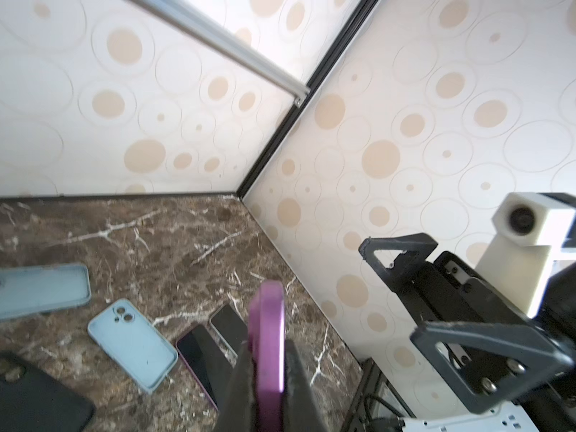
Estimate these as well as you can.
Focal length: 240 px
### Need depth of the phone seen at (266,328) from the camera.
around 7.4 centimeters

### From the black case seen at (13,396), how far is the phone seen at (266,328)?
around 44.0 centimeters

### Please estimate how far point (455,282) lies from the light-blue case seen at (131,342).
around 48.0 centimeters

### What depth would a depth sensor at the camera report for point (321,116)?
around 81.3 centimeters

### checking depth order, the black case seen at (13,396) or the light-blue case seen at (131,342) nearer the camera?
the black case

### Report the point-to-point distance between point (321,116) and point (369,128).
around 16.2 centimeters

